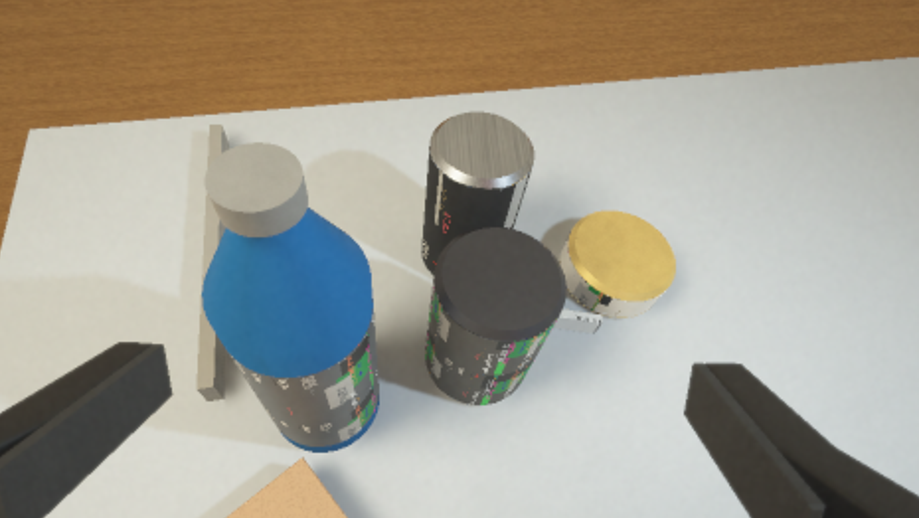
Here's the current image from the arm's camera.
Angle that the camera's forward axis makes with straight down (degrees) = 35
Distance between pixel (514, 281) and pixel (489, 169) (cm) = 7.3
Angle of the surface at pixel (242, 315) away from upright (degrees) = 27
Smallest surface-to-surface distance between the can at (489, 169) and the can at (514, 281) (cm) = 1.9
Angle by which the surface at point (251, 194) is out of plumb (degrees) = 90
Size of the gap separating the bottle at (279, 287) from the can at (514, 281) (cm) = 3.5
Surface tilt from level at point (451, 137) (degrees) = 1
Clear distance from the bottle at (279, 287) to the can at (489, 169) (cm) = 8.5
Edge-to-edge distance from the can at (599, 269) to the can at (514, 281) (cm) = 5.6
